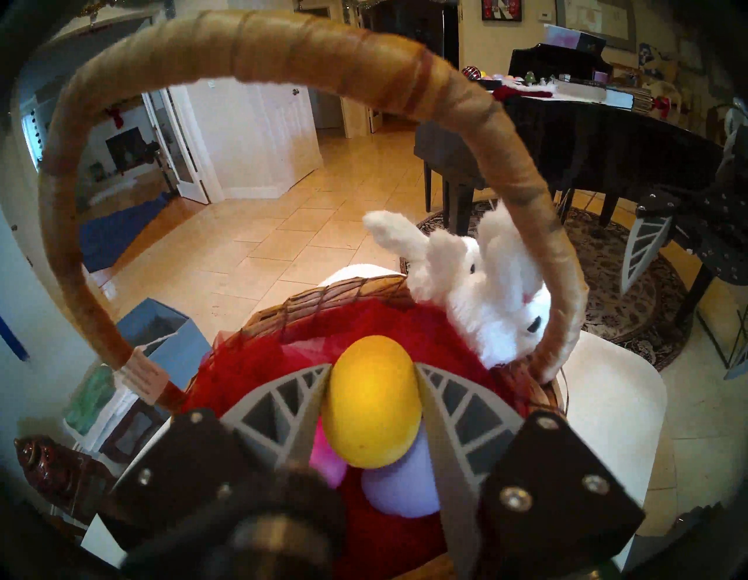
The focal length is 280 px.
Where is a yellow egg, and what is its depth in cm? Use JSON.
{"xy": [372, 401], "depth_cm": 10.6}
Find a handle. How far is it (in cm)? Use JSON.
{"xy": [390, 73], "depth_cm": 5.1}
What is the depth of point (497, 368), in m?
0.169
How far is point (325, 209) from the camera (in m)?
2.487
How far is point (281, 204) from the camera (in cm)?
268.3
